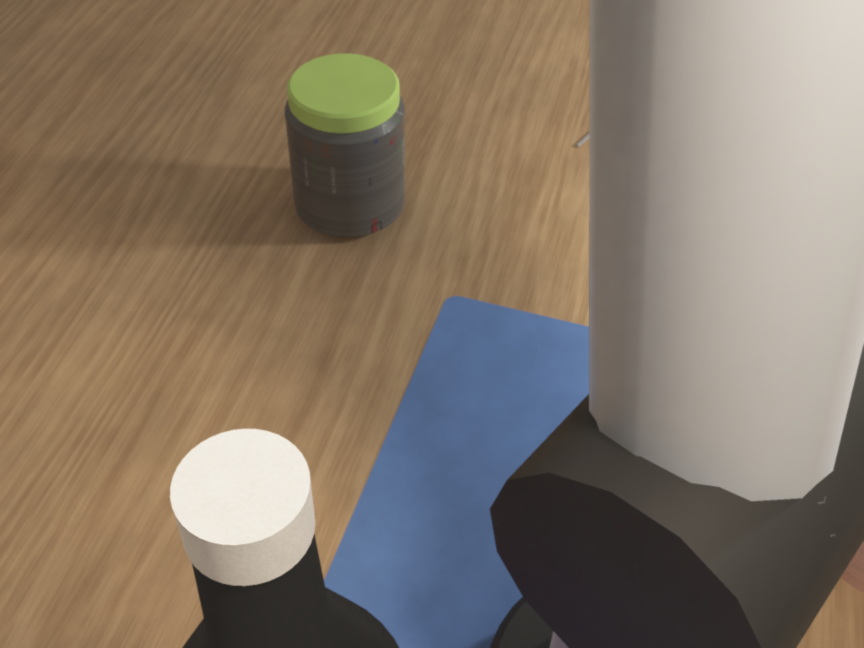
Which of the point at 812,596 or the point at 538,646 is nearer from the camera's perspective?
the point at 812,596

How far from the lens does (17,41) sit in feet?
2.91

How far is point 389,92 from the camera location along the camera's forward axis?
66.3cm

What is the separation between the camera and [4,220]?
28.72 inches

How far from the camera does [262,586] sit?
228 millimetres

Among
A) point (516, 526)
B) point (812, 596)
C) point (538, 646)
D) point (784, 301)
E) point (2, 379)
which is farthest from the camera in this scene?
point (2, 379)

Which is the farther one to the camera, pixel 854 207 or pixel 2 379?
pixel 2 379

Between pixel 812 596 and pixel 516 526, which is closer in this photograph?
pixel 812 596

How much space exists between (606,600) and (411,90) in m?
0.60

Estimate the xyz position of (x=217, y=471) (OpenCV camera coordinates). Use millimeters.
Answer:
(-47, 32, 224)

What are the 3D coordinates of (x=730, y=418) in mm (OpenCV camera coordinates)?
(79, 25, 273)

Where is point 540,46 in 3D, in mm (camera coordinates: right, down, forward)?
(95, -242, 897)

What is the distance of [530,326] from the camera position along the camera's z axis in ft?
2.19

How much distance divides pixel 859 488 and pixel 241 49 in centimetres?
70.1

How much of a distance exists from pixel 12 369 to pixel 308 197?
22.0 cm

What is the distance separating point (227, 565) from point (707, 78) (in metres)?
0.14

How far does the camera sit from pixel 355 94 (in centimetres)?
66.1

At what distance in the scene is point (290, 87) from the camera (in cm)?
66.5

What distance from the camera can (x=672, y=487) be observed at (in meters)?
0.29

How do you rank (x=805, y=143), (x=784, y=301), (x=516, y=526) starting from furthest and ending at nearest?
(x=516, y=526)
(x=784, y=301)
(x=805, y=143)

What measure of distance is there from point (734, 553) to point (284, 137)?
593 mm

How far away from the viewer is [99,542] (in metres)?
0.55

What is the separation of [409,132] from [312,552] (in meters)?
0.61
